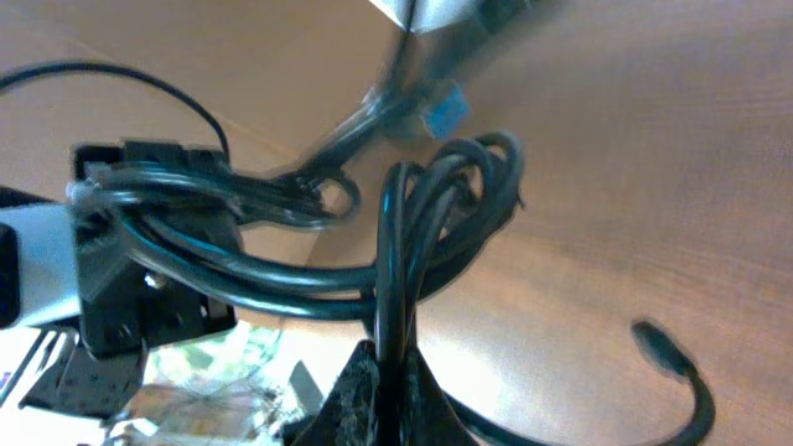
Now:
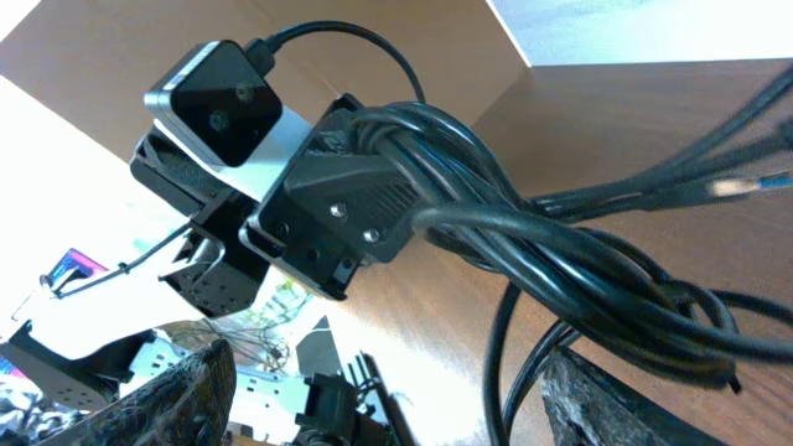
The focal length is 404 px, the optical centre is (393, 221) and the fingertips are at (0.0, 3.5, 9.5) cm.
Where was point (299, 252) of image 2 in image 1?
[156, 330]
